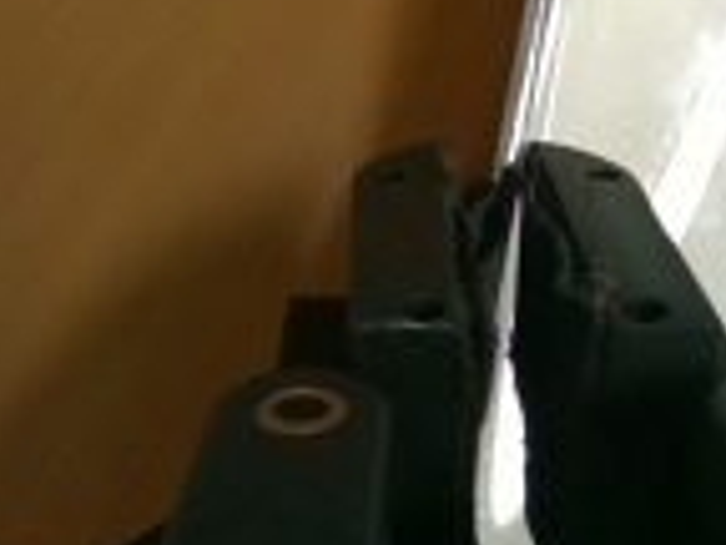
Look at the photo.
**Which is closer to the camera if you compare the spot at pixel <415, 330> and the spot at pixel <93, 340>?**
spot at pixel <415, 330>

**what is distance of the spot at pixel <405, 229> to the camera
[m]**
0.088

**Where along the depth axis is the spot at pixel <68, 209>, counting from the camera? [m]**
0.116

